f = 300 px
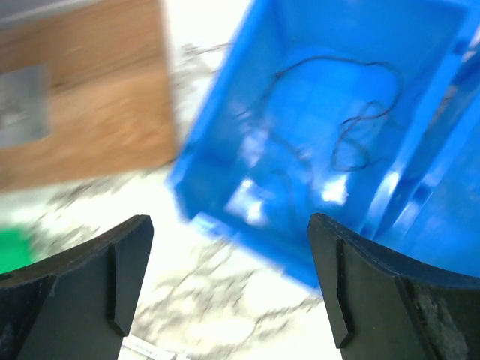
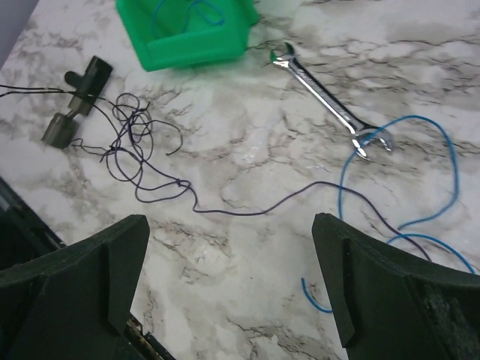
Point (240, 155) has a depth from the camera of 28.5 cm.
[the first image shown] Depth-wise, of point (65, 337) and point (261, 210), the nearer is point (65, 337).
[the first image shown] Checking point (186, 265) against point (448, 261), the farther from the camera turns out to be point (186, 265).
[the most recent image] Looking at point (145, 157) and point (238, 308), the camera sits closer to point (238, 308).
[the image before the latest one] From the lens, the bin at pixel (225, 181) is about 32.0 cm away.
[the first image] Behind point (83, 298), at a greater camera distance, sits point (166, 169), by 26.5 cm.
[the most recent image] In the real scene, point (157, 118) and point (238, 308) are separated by 22.2 cm, point to point.
